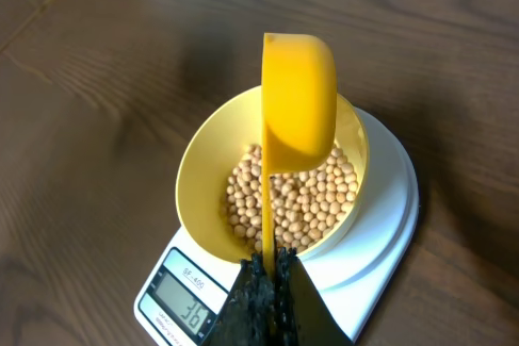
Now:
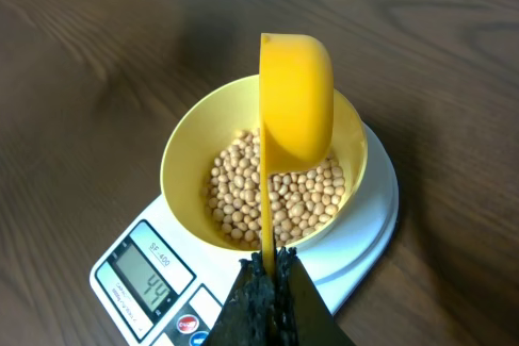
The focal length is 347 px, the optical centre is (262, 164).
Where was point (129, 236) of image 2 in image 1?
[163, 265]
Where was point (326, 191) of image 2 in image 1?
[339, 189]
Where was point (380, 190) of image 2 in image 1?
[399, 177]
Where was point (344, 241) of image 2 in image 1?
[369, 234]
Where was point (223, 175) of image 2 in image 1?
[238, 191]
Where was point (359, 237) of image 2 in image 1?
[384, 228]
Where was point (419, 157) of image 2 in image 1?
[433, 135]
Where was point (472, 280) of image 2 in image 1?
[511, 253]
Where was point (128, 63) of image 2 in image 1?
[138, 99]
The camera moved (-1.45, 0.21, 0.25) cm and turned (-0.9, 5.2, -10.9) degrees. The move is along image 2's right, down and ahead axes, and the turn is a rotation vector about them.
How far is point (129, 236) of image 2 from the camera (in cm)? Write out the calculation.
Same point in image 1: (163, 265)
Lens distortion: small
Corrected for the turn = (163, 265) rotated by (0.9, -5.2, 10.9) degrees = (111, 238)
Shift in x = 111 − 129 = -18 px
Pixels from centre = 111 − 262 = -151 px
Depth = (focal length × move right − pixels from centre × move ahead) ÷ shift = (347 × (-1.45) − (-151) × 0.25) ÷ (-18) = (-503.15 − (-37.75)) ÷ (-18) = -465.4 ÷ (-18) = 25.9 cm
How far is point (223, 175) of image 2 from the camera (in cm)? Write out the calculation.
Same point in image 1: (238, 191)
Lens distortion: small
Corrected for the turn = (238, 191) rotated by (0.9, -5.2, 10.9) degrees = (202, 178)
Shift in x = 202 − 223 = -21 px
Pixels from centre = 202 − 262 = -60 px
Depth = (focal length × move right − pixels from centre × move ahead) ÷ shift = (347 × (-1.45) − (-60) × 0.25) ÷ (-21) = (-503.15 − (-15)) ÷ (-21) = -488.15 ÷ (-21) = 23.2 cm
